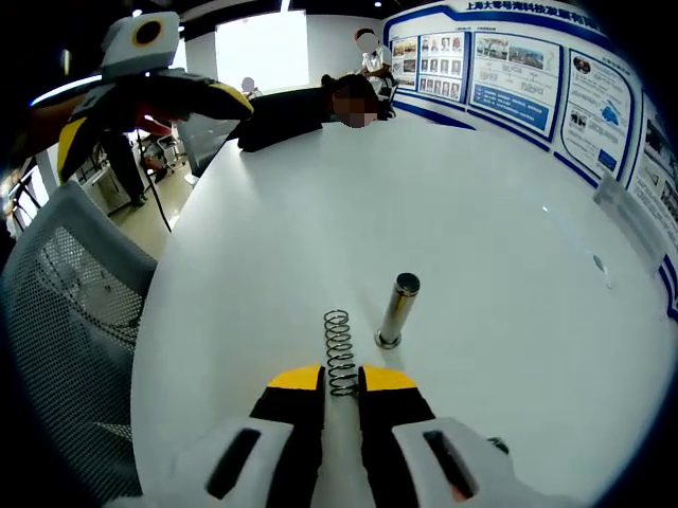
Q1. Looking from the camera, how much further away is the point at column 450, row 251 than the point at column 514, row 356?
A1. 2.9 inches

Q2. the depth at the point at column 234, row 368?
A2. 4.6 inches

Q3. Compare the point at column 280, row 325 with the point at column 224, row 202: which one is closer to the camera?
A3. The point at column 280, row 325

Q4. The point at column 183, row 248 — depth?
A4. 7.8 inches

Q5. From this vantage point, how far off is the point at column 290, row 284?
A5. 6.5 inches

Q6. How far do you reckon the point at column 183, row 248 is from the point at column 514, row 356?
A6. 12.6 inches

